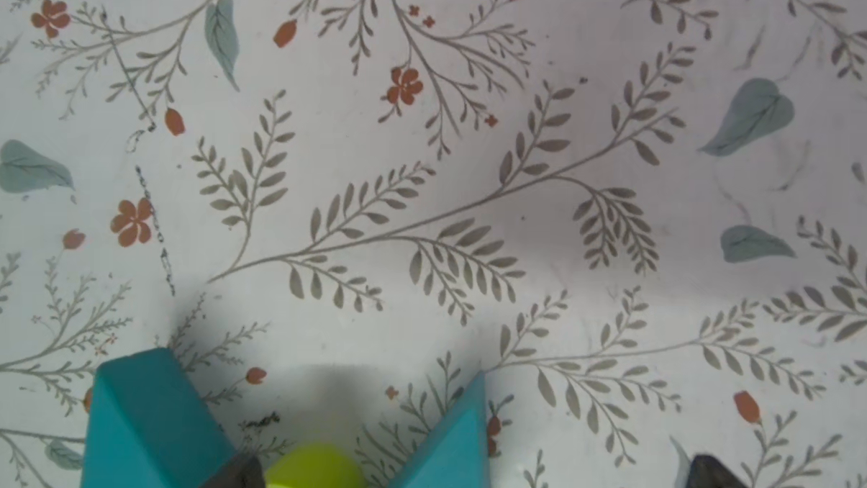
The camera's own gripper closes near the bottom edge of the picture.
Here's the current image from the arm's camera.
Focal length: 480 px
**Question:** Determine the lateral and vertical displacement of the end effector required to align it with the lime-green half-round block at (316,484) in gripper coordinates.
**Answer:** 5 cm to the left, then 4 cm down.

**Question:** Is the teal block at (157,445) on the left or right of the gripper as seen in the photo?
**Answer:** Left.

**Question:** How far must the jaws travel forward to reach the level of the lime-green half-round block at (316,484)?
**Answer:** 3 cm.

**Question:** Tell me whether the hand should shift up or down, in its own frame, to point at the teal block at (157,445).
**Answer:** Down.

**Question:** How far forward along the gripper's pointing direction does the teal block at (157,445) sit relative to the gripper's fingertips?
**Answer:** 4 cm.

